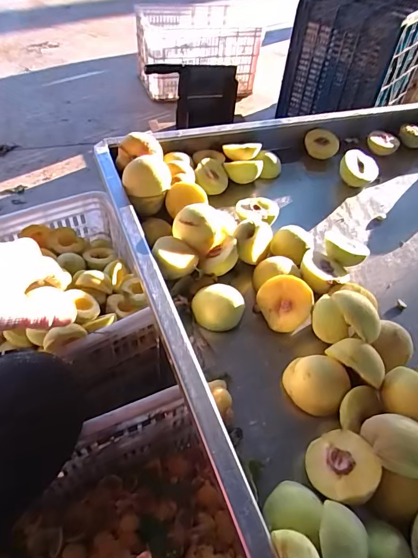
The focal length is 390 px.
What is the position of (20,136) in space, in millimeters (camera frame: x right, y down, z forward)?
(-695, -525, 1450)

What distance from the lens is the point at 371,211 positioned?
2.144ft

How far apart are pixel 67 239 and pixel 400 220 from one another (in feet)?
2.034

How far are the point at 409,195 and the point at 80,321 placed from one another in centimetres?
61.0

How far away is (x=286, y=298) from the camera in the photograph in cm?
46.5

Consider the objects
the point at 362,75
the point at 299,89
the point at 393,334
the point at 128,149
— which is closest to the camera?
the point at 393,334

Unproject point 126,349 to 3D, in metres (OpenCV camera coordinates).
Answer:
(-0.145, 0.125, 0.695)

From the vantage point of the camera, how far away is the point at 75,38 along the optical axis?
2060 mm

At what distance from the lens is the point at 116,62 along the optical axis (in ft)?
6.408

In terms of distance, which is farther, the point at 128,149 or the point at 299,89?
the point at 299,89

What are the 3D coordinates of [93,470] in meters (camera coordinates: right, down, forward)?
(-0.169, 0.279, 0.573)

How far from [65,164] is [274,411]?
1.233 meters

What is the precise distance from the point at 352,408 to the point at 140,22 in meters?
1.728

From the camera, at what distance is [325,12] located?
1081 millimetres

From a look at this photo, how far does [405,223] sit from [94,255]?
0.573 metres

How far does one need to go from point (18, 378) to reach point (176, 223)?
0.864 ft

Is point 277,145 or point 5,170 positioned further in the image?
point 5,170

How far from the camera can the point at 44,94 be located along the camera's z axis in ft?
5.682

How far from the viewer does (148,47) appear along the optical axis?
1.594m

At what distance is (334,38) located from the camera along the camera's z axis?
1114mm

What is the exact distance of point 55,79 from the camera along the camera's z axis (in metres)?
1.798

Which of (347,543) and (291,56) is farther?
(291,56)

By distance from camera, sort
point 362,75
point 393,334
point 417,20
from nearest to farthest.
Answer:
point 393,334
point 417,20
point 362,75
